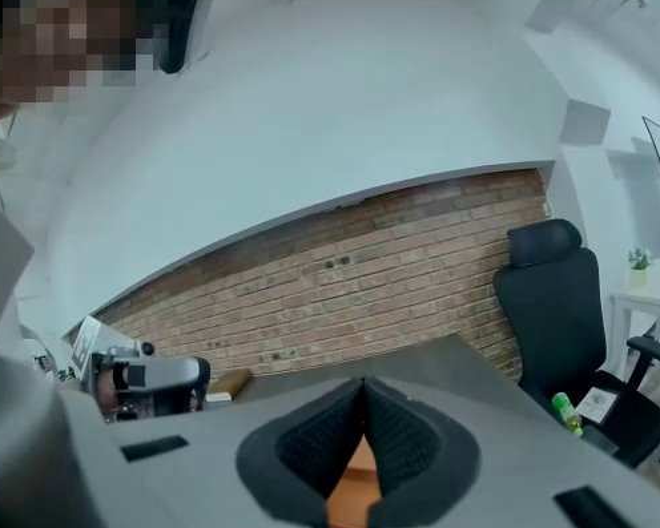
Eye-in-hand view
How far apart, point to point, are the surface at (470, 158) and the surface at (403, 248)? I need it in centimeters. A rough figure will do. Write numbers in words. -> forty-four centimetres
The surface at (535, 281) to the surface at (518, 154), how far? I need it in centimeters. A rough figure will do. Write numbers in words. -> fifty-two centimetres
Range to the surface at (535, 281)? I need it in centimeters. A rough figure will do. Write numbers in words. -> fifty-two centimetres
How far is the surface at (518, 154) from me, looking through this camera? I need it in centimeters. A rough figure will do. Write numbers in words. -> fifty-five centimetres
